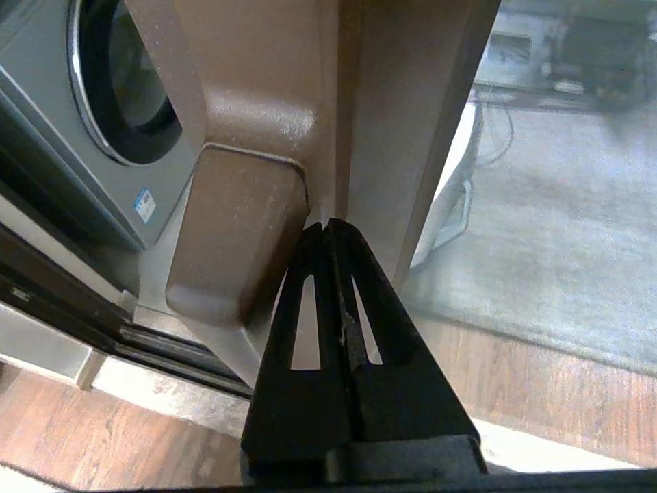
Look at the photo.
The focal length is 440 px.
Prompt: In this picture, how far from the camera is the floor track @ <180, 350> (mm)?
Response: The floor track @ <180, 350> appears at a camera distance of 1172 millimetres.

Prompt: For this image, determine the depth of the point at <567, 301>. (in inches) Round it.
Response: The point at <567, 301> is at a depth of 48 inches.

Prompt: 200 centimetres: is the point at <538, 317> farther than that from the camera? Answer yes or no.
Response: No.

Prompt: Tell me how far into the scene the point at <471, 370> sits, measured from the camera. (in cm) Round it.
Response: The range from the camera to the point at <471, 370> is 113 centimetres.

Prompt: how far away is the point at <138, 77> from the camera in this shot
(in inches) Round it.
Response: The range from the camera to the point at <138, 77> is 41 inches.

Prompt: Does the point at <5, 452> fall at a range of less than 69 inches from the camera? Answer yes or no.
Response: Yes.

